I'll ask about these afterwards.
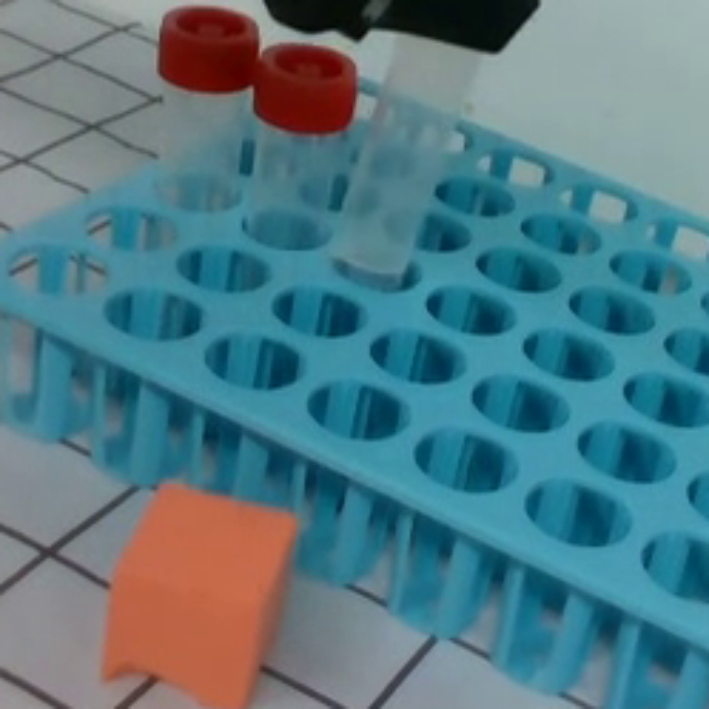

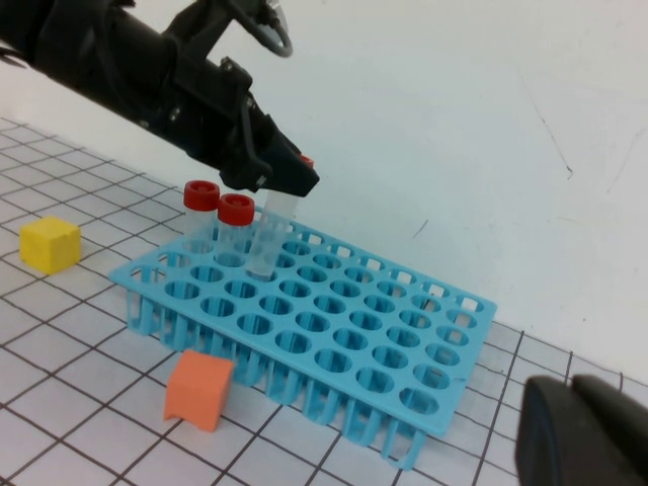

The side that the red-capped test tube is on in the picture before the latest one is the left.
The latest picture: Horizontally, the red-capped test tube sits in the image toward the left.
